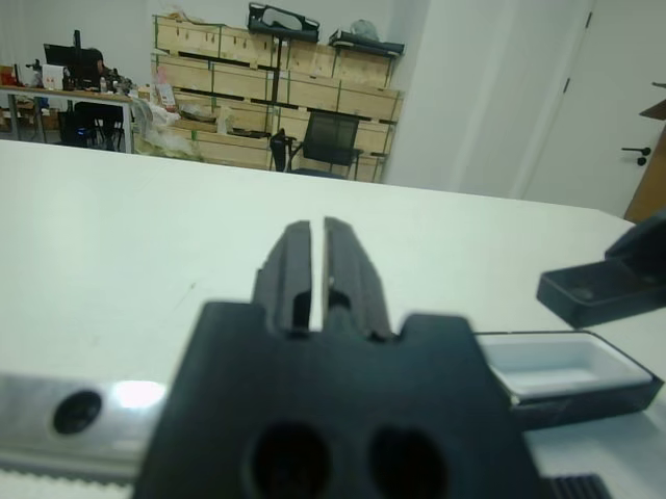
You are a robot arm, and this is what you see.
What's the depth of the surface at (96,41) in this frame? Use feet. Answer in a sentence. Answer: The camera is 9.3 ft from the surface at (96,41).
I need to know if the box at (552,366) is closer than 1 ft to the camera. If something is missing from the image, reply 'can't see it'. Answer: yes
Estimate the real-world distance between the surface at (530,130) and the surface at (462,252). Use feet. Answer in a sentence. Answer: That's roughly 9.1 ft.
